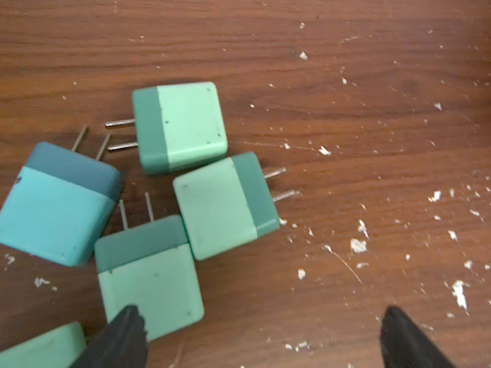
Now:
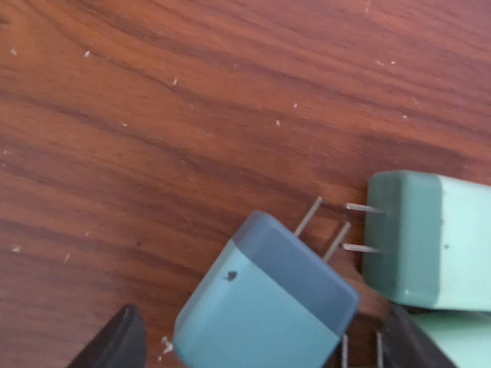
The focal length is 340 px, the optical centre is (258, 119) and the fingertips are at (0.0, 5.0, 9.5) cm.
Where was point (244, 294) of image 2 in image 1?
[30, 188]
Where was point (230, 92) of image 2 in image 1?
[24, 89]
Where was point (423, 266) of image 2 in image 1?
[153, 138]
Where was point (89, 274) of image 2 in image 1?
out of view
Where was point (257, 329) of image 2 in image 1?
[43, 205]
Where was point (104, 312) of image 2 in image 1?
out of view
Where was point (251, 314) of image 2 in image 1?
[37, 198]
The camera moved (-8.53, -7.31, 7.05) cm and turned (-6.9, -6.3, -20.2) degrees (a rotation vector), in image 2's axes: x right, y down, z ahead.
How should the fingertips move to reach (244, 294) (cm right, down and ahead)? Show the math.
In image 1: (30, 188)
Lens distortion: small
Corrected for the turn = (30, 188) rotated by (6.9, 6.3, 20.2) degrees = (79, 73)
Parallax in y = 73 - 294 = -221 px
Pixels from centre = 73 - 119 = -46 px
Depth = (focal length × move down - pixels from centre × move ahead) / parallax = (340 × (-7.31) - (-46) × 7.05) / (-221) = (-2485.4 - (-324.3)) / (-221) = -2161.1 / (-221) = 9.8 cm
Right of the camera ≈ -0.4 cm
Down from the camera ≈ 4.7 cm
Offset = (right, down, depth) - fingertips = (-0.4, 4.7, 9.8) - (0.0, 5.0, 9.5) = (-0.4, -0.3, 0.3) cm
Between the fingers? yes
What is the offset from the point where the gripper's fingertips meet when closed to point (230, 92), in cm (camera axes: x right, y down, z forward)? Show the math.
In image 1: (24, 89)
Lens distortion: small
Corrected for the turn = (24, 89) rotated by (6.9, 6.3, 20.2) degrees = (99, -20)
Parallax in x = 99 - 230 = -131 px
Pixels from centre = 99 - 258 = -159 px
Depth = (focal length × move right - pixels from centre × move ahead) / parallax = (340 × (-8.53) - (-159) × 7.05) / (-131) = (-2900.2 - (-1120.95)) / (-131) = -1779.25 / (-131) = 13.6 cm
Right of the camera = (x - centre x) × depth / focal length = (230 - 258) × 13.6 / 340 = -1.1 cm
Down from the camera = (y - centre y) × depth / focal length = (92 - 119) × 13.6 / 340 = -1.1 cm
Offset = (right, down, depth) - fingertips = (-1.1, -1.1, 13.6) - (0.0, 5.0, 9.5) = (-1.1, -6.1, 4.1) cm
Between the fingers? no
